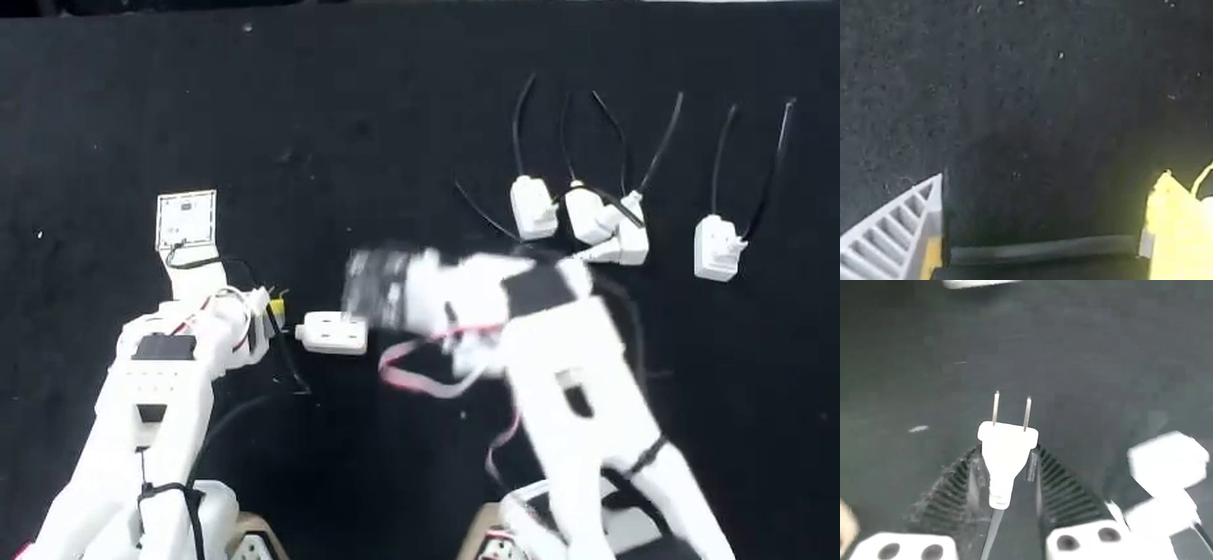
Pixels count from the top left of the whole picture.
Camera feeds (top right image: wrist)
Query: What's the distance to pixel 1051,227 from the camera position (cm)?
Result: Around 14.8 cm
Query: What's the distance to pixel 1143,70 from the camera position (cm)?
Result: Around 15.3 cm
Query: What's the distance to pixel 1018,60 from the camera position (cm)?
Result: Around 14.8 cm
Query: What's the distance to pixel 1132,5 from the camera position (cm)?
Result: Around 15.3 cm
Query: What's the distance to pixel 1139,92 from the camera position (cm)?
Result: Around 15.2 cm
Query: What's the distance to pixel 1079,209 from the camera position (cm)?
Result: Around 14.9 cm
